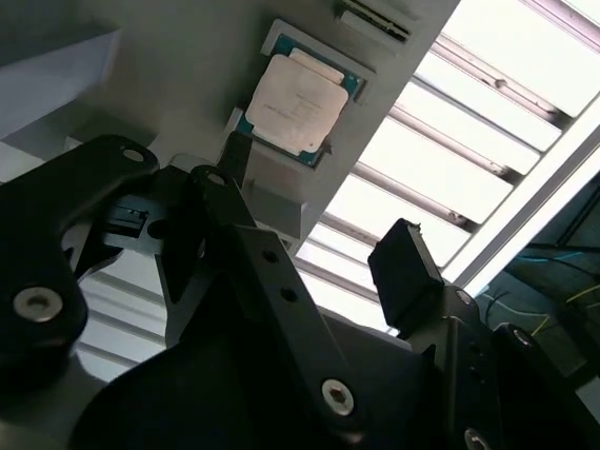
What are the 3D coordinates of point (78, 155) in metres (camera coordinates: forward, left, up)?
(0.092, 0.050, 0.016)

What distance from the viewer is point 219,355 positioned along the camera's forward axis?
0.237 ft

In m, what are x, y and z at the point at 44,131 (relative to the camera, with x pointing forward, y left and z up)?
(0.234, 0.147, 0.054)

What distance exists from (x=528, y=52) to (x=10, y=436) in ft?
0.836

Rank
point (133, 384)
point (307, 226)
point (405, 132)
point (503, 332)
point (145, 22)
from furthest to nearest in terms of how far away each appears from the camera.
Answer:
point (307, 226)
point (405, 132)
point (145, 22)
point (503, 332)
point (133, 384)

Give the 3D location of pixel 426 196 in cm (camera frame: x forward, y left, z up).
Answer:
(25.9, -7.9, 1.8)

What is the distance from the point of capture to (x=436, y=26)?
20.2 cm

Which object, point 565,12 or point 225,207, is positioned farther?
point 565,12

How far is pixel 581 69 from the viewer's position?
22.0cm

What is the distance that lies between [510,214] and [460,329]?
19.6cm

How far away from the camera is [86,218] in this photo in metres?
0.082

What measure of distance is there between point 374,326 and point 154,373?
27.2 cm

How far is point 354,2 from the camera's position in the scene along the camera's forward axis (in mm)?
179

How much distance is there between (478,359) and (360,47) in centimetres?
16.6

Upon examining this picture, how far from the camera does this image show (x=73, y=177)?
8.5 cm

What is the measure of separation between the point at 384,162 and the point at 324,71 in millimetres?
71

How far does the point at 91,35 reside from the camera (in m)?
0.188

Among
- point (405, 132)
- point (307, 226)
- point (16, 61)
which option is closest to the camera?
point (16, 61)

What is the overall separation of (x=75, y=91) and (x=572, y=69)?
25.1 cm

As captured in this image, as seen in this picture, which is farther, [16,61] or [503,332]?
[16,61]

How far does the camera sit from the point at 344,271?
0.292 meters

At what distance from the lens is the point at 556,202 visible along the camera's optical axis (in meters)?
0.259
